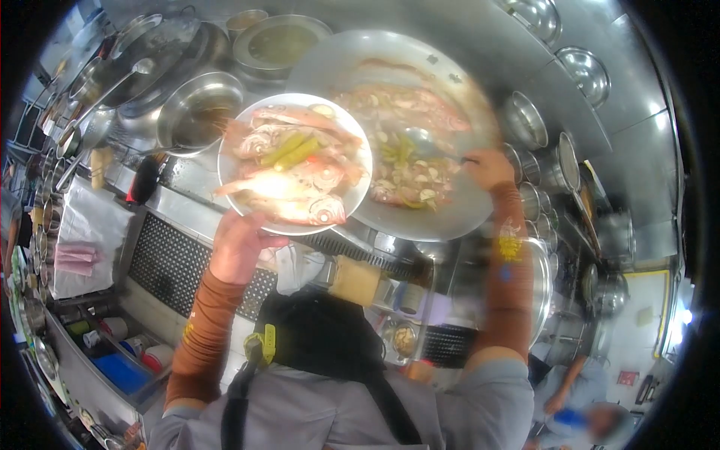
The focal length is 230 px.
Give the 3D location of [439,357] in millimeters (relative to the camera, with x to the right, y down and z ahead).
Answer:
(739, 1062, 1542)

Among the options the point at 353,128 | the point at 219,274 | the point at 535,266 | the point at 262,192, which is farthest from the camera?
the point at 535,266

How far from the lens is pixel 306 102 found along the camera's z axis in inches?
13.49

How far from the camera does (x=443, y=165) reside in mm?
536

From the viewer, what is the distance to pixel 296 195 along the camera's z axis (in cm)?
29.6

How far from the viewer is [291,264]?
1.692 ft

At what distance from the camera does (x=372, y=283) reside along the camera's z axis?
580mm

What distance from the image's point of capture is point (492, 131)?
0.52m

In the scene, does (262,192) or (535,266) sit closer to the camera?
(262,192)

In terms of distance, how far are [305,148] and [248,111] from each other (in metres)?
0.12

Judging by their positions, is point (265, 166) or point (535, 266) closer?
point (265, 166)

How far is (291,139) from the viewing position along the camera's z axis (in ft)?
0.89

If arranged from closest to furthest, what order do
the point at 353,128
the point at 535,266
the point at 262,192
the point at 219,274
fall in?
the point at 219,274, the point at 262,192, the point at 353,128, the point at 535,266

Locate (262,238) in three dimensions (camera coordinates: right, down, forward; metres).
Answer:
(-0.129, 0.017, 0.325)

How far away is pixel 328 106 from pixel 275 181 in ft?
0.54

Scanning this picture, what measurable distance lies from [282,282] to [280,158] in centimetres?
34.3

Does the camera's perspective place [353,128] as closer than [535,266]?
Yes

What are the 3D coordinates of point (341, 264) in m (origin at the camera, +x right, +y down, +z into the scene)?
(-0.019, 0.093, 0.567)

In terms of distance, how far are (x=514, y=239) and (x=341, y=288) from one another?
414 millimetres

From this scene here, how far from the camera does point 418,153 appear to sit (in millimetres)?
518

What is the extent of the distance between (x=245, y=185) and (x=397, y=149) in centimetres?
36.9

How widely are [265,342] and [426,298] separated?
46.2cm

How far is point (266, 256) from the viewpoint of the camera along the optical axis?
52.8cm
